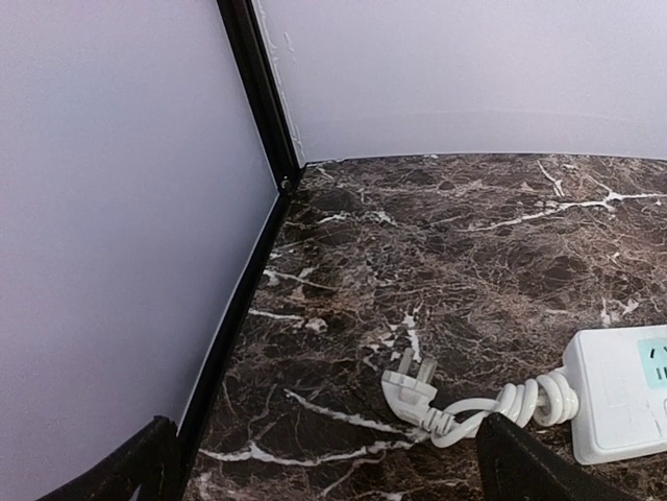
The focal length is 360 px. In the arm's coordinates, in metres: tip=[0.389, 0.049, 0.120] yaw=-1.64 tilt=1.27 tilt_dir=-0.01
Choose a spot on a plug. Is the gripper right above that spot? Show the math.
Plug: at (409, 396)
Where the gripper would land: (367, 498)
Offset right in the image ≈ 0.028 m
Offset up in the image ≈ 0.051 m
Image right, in the arm's axes = (cos(yaw), sin(yaw)) = (cos(-1.64), sin(-1.64)) = (-0.069, -0.998)
Image up, in the arm's axes = (-sin(yaw), cos(yaw)) = (0.998, -0.069)
Move = offset right × image right + offset up × image up = 0.028 × (-0.069, -0.998) + 0.051 × (0.998, -0.069) = (0.049, -0.031) m
Target = tip + move = (0.389, 0.049) + (0.049, -0.031) = (0.438, 0.018) m
Length of the move = √(0.049² + (-0.031)²) = 0.058 m
Lined up (within 0.02 m)? 0.058 ≥ 0.02, so no
